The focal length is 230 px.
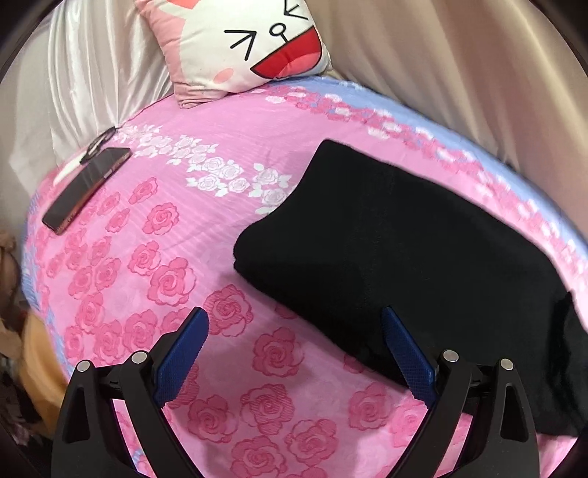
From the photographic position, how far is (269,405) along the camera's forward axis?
0.359 ft

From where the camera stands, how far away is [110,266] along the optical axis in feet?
0.482

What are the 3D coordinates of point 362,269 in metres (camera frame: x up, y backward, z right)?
(-0.014, -0.138, 0.042)

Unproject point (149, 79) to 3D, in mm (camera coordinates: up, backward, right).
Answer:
(389, -339, -339)

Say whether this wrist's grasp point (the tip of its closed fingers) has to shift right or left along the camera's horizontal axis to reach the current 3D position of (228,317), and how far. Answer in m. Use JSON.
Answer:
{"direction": "left", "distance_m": 0.044}

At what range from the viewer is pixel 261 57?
32.8cm

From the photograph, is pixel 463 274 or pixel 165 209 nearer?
pixel 463 274

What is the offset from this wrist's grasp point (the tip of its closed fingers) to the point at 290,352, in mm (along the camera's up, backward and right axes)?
(-30, 0, -3)

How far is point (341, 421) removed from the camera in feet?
0.344

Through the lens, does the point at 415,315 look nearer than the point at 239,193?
Yes

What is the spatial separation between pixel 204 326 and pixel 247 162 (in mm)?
184

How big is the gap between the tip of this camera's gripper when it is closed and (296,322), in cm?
1.8

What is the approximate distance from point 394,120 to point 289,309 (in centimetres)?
39.6

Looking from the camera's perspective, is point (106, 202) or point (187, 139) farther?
point (187, 139)

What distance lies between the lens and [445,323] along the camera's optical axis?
0.121m

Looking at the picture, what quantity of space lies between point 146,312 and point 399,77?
0.565 metres

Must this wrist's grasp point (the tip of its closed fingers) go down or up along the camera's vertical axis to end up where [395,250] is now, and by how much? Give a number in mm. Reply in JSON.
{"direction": "up", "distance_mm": 32}

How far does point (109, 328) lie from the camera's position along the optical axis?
118 mm

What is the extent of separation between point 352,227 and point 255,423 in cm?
14.4

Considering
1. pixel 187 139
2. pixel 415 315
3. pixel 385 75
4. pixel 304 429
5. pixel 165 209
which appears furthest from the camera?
pixel 385 75

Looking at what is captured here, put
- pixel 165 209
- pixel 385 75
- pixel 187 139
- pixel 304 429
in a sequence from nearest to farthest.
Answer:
pixel 304 429 → pixel 165 209 → pixel 187 139 → pixel 385 75

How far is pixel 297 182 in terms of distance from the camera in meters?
0.219

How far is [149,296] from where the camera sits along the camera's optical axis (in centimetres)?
13.9

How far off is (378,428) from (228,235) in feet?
0.581

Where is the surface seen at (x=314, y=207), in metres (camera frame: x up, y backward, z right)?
(0.030, -0.171, 0.014)

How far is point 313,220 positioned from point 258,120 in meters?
0.227

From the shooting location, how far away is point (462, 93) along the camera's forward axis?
0.278 m
